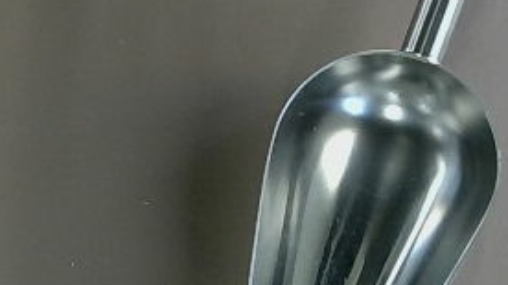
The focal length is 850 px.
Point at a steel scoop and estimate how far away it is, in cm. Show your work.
Location: (381, 168)
Edge pixels: (302, 82), (491, 130)
Apparent size = √((491 − 302)² + (130 − 82)²) = 195 px
True size ≈ 8.2 cm
Depth = focal length × true size ÷ apparent size = 850 × 8.2 ÷ 195 = 35.7 cm
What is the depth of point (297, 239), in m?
0.373
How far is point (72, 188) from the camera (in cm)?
39.7
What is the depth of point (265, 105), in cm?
40.1
